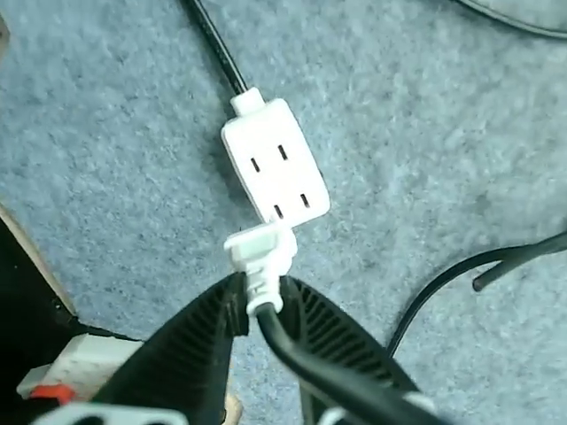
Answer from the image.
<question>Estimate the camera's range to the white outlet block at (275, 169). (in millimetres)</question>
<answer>~157 mm</answer>
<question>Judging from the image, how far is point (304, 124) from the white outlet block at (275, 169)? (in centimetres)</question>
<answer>~2.6 cm</answer>
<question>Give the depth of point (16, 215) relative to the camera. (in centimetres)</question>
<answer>~18.6 cm</answer>
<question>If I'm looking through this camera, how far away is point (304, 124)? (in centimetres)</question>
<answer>~16.9 cm</answer>
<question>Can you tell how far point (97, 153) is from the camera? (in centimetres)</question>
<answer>~17.4 cm</answer>
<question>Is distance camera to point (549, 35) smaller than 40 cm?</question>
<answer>yep</answer>
